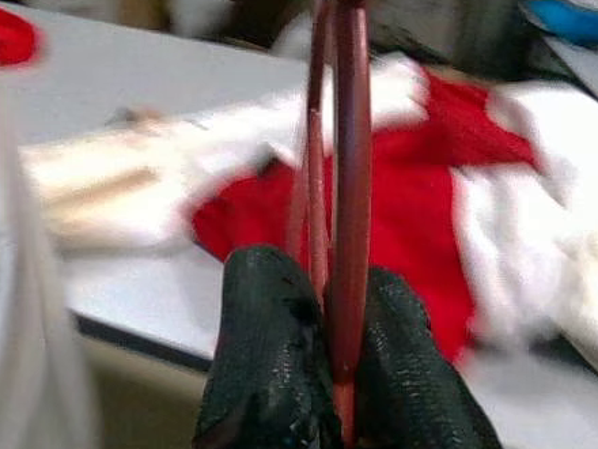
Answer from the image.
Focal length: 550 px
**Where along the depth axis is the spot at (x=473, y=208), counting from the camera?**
It's roughly 38.1 cm from the lens.

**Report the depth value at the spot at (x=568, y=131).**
Its depth is about 45.9 cm.

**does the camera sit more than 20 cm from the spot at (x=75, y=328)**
Yes

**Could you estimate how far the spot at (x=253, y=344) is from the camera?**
About 6.4 cm.

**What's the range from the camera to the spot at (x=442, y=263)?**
It's roughly 35.0 cm from the lens.

